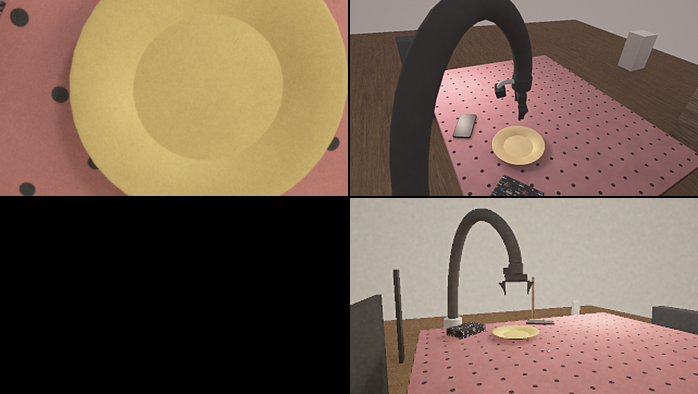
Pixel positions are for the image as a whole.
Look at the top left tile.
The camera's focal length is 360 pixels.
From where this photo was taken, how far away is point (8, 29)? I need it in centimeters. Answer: 24.9 centimeters
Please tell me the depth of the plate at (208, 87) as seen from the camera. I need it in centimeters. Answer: 26.1 centimeters
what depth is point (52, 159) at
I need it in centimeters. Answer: 27.7 centimeters
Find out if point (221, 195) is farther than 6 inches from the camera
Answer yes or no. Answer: yes
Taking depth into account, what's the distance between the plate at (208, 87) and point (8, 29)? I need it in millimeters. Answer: 146 millimeters
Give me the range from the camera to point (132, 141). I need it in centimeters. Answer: 26.5 centimeters
